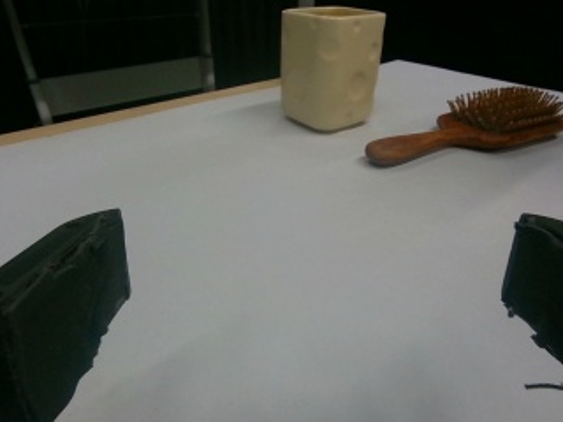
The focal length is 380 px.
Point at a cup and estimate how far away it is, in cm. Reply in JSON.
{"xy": [333, 34], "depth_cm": 34.3}
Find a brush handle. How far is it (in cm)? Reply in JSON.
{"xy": [389, 152], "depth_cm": 32.4}
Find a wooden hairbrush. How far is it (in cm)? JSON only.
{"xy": [509, 116], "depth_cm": 37.1}
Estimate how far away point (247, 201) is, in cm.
28.2
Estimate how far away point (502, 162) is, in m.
0.344
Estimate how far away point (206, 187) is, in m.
0.300
